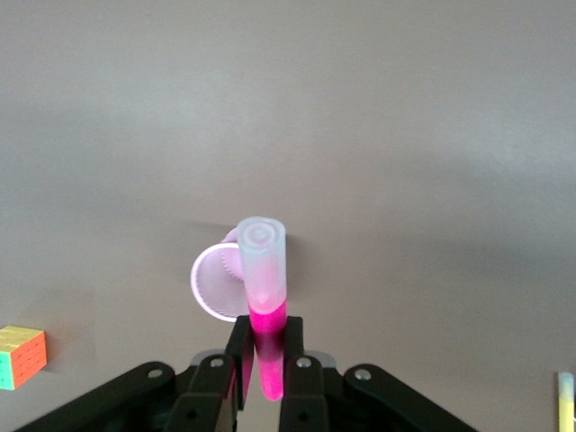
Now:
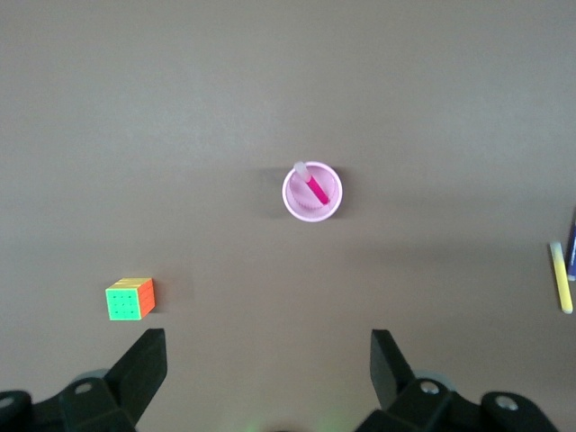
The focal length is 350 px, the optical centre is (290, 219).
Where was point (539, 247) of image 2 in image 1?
[543, 376]
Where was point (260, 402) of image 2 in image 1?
out of view
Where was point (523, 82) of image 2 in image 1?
[562, 158]
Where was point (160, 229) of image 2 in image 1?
[56, 274]
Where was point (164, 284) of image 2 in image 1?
[58, 341]
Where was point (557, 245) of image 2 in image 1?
[568, 379]
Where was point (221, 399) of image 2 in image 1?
out of view
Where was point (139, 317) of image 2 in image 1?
[11, 386]
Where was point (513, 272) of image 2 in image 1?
[501, 400]
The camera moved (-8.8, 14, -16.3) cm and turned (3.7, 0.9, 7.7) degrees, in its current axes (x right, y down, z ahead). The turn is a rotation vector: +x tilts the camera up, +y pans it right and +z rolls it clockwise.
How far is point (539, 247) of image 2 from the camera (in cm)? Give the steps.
Same point in image 1: (543, 376)
Lens distortion: small
Corrected for the turn = (543, 376) rotated by (-3.7, -0.9, -7.7) degrees = (562, 366)
Parallax in y = 366 - 247 = 119 px
Pixels from centre = 366 - 219 = 147 px
Depth = (focal length · move down - pixels from centre · move ahead) / parallax = (350 · 14 - 147 · (-16.3)) / 119 = (4900 - (-2396.1)) / 119 = 7296.1 / 119 = 61.3 cm
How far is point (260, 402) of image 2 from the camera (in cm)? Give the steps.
Same point in image 1: out of view, so can't triangulate
Estimated depth ≈ 70.4 cm
